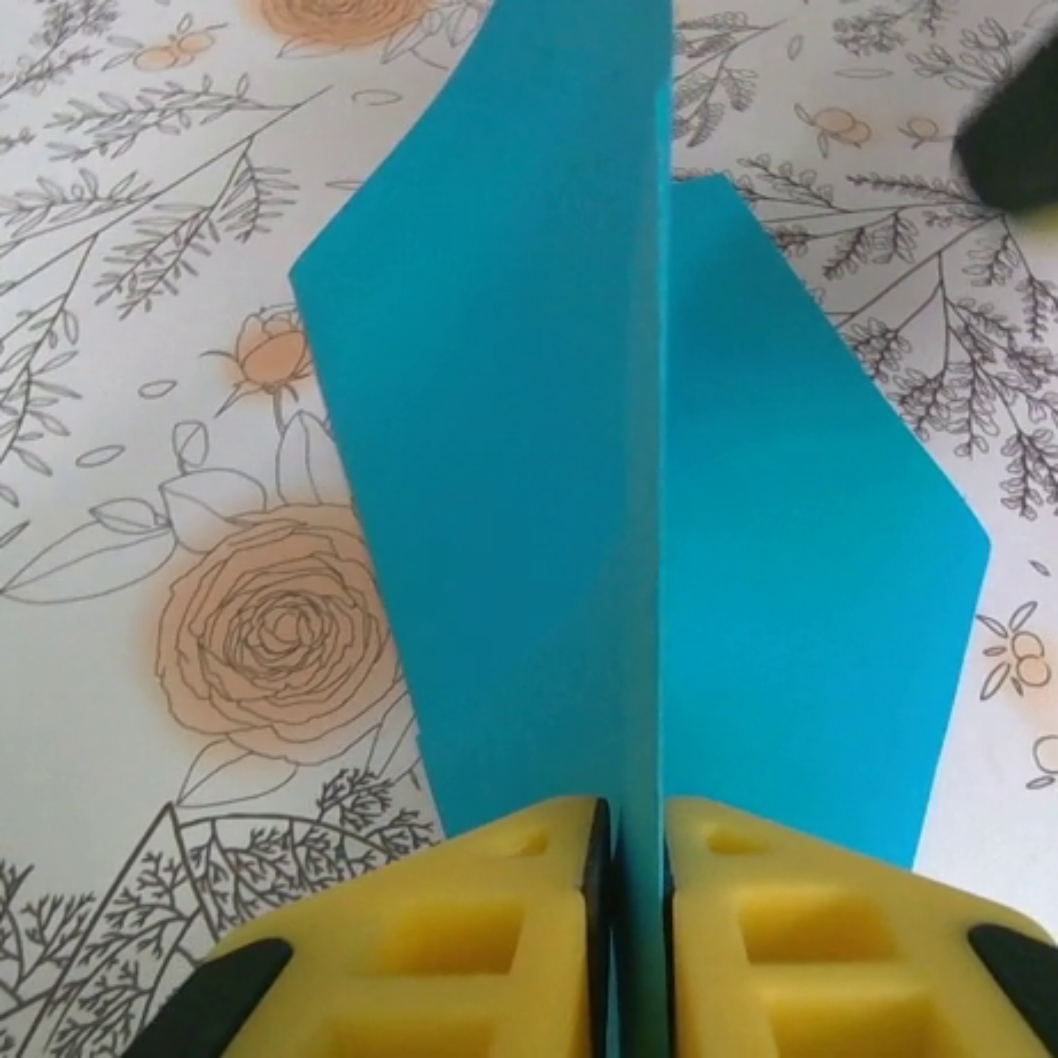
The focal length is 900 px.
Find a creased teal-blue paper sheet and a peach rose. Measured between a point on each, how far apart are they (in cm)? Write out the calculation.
Creased teal-blue paper sheet: at (678, 565), depth ≈ 13.9 cm
Peach rose: at (274, 655), depth ≈ 13.2 cm
Difference in the image plane ≈ 6.1 cm
Depth difference = 13.9 - 13.2 = 0.7 cm
Straight-line distance = √(difference in the image plane² + depth difference²) = √(6.1² + 0.7²) = 6.1 cm
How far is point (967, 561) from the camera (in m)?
0.14
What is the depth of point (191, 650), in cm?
13.1
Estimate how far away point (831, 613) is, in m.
0.14
